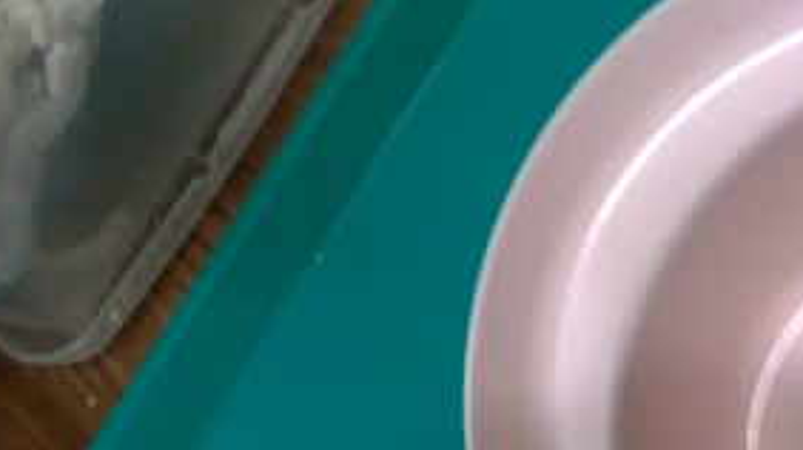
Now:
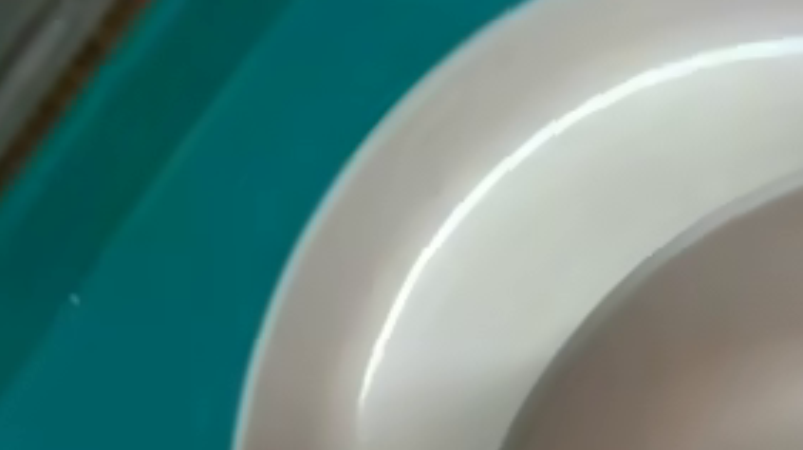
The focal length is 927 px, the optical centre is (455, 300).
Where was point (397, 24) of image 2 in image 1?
[573, 9]
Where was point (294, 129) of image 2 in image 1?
[490, 107]
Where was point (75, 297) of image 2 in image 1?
[317, 257]
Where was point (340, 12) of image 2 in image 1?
[523, 3]
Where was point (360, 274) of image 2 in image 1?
[555, 224]
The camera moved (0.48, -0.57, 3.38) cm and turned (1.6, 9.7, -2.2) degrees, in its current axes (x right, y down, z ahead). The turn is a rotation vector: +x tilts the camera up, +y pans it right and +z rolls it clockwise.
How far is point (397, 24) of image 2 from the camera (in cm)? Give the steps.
Same point in image 1: (573, 9)
Lens distortion: small
Corrected for the turn = (573, 9) rotated by (-1.6, -9.7, 2.2) degrees = (426, 41)
Disparity in x = 426 − 397 = 29 px
Pixels from centre = 426 − 455 = -29 px
Depth = (focal length × move right − pixels from centre × move ahead) ÷ disparity = (927 × 0.48 − (-29) × 3.38) ÷ 29 = (444.96 − (-98.02)) ÷ 29 = 542.98 ÷ 29 = 18.7 cm
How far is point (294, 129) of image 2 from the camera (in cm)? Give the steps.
Same point in image 1: (490, 107)
Lens distortion: small
Corrected for the turn = (490, 107) rotated by (-1.6, -9.7, 2.2) degrees = (340, 131)
Disparity in x = 340 − 294 = 46 px
Pixels from centre = 340 − 455 = -115 px
Depth = (focal length × move right − pixels from centre × move ahead) ÷ disparity = (927 × 0.48 − (-115) × 3.38) ÷ 46 = (444.96 − (-388.7)) ÷ 46 = 833.66 ÷ 46 = 18.1 cm
